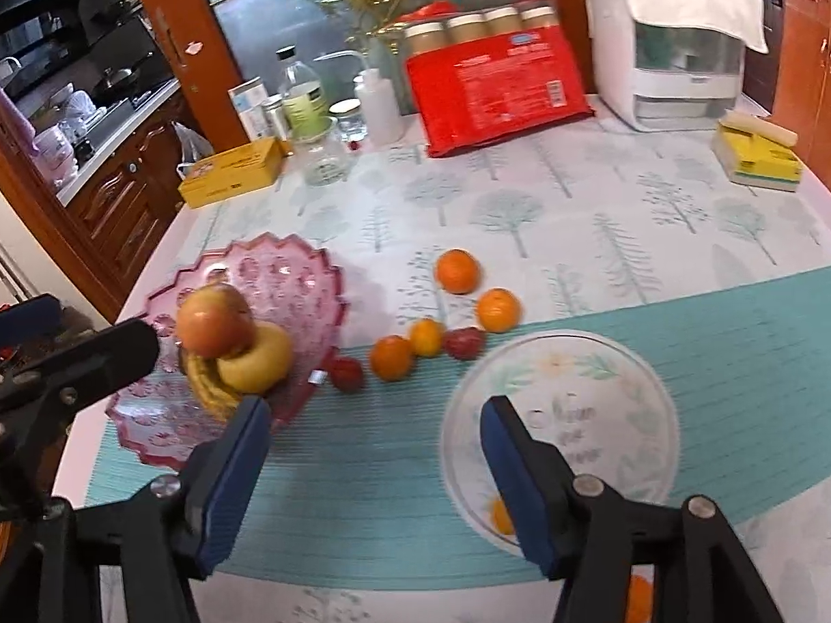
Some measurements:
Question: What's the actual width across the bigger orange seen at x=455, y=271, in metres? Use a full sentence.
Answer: The real width of the bigger orange seen at x=455, y=271 is roughly 0.045 m.

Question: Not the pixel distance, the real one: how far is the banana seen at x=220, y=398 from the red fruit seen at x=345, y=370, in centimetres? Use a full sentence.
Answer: A string stretched from the banana seen at x=220, y=398 to the red fruit seen at x=345, y=370 would measure 11.6 cm.

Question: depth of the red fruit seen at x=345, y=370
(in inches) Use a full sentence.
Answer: From the viewpoint of this photo, the red fruit seen at x=345, y=370 is 14.3 in away.

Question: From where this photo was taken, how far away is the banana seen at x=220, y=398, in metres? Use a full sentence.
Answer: From the lens, the banana seen at x=220, y=398 is about 0.346 m away.

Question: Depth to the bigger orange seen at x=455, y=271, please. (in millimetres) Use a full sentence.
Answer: The camera is separated from the bigger orange seen at x=455, y=271 by 400 mm.

